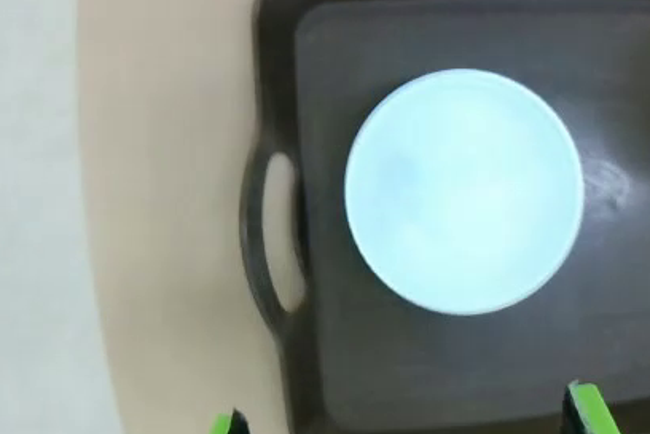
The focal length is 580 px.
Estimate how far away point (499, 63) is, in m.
0.323
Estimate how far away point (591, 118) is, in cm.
33.4
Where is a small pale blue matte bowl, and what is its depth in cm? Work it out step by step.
Pixel: (464, 176)
Edge pixels: (463, 69), (463, 313)
Size in the image = 313 − 69 = 244 px
True size ≈ 13.3 cm
Depth = focal length × true size ÷ size in the image = 580 × 13.3 ÷ 244 = 31.6 cm
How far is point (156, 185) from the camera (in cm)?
30.7
